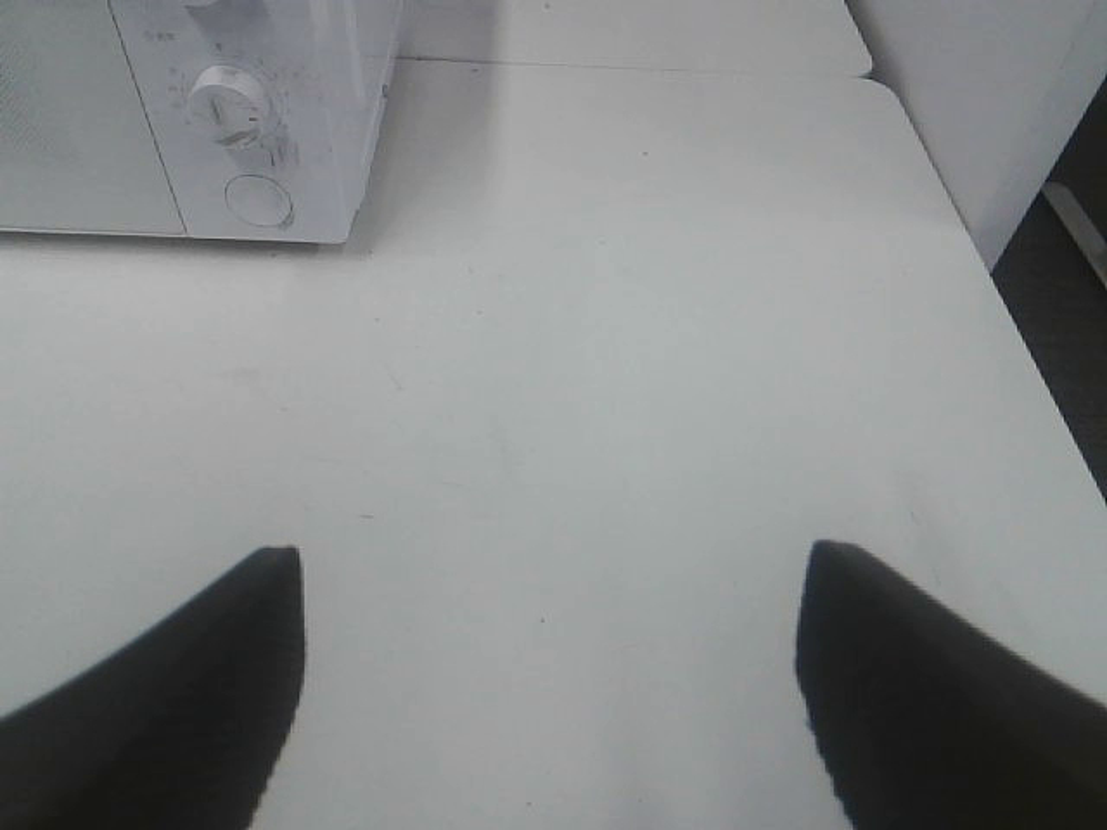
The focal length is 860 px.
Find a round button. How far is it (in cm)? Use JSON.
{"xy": [260, 199], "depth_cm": 48.8}
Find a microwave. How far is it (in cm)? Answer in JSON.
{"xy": [204, 120], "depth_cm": 43.2}
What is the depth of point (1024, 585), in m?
0.40
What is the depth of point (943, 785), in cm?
8.5
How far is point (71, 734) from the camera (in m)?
0.07
